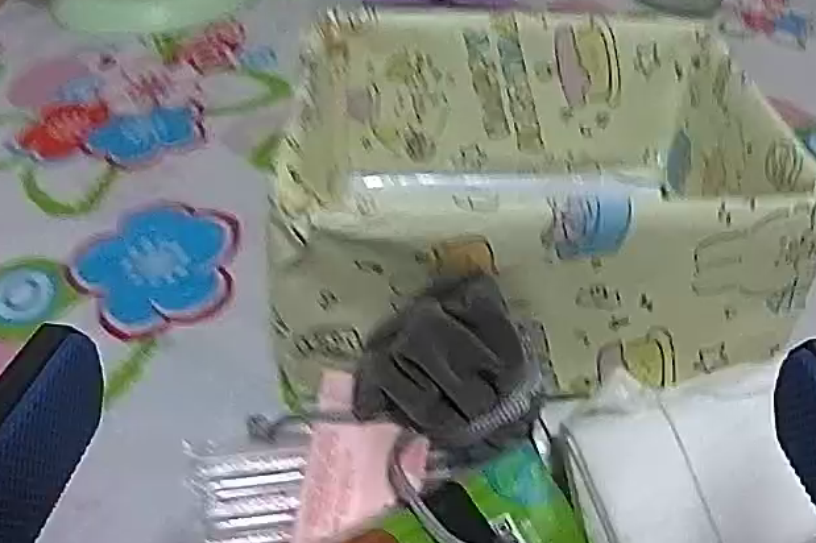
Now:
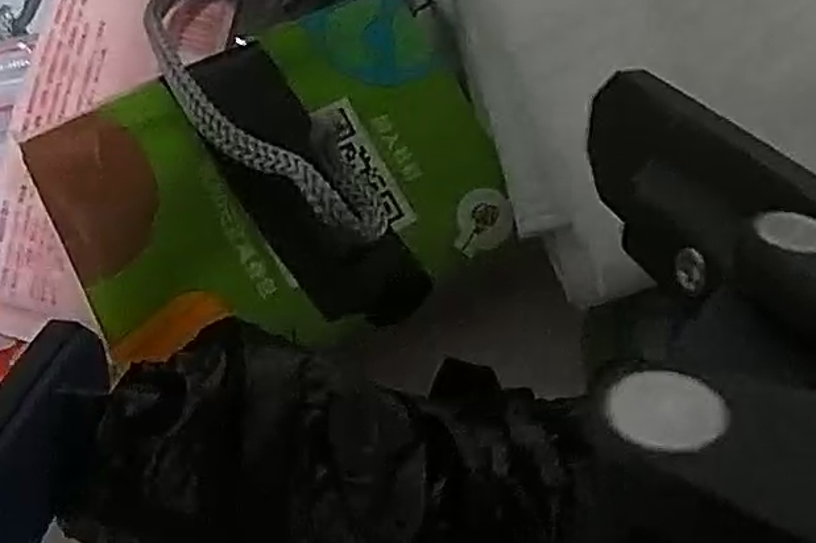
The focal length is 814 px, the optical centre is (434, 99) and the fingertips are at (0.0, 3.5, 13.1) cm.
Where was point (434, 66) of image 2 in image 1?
[554, 490]
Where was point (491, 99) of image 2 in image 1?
[585, 510]
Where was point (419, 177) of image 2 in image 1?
out of view
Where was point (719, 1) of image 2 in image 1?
[710, 452]
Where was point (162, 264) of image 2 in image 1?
out of view
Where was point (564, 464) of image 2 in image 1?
out of view
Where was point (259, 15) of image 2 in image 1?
[448, 453]
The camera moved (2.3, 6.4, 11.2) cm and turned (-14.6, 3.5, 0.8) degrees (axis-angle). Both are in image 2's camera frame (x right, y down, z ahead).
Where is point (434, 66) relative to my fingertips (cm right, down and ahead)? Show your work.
Match in image 1: (554, 490)
Lens distortion: too large to triangulate
Depth by eye ≈ 13.9 cm
Right of the camera = (x − centre x) × depth ÷ focal length = (434 − 434) × 13.9 ÷ 814 = 0.0 cm
Down from the camera = (y − centre y) × depth ÷ focal length = (66 − 99) × 13.9 ÷ 814 = -0.6 cm
From the fingertips = (right, down, depth) − fingertips = (0.0, -0.6, 13.9) − (0.0, 3.5, 13.1) = (0.0, -4.1, 0.8) cm
Would closing now pinch that exact spot? no
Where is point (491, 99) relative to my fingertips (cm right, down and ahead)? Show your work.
Match in image 1: (585, 510)
Lens distortion: too large to triangulate
Depth by eye ≈ 13.5 cm
Right of the camera = (x − centre x) × depth ÷ focal length = (491 − 434) × 13.5 ÷ 814 = 0.9 cm
Down from the camera = (y − centre y) × depth ÷ focal length = (99 − 99) × 13.5 ÷ 814 = 0.0 cm
From the fingertips = (right, down, depth) − fingertips = (0.9, 0.0, 13.5) − (0.0, 3.5, 13.1) = (0.9, -3.5, 0.4) cm
Would closing now pinch that exact spot? no
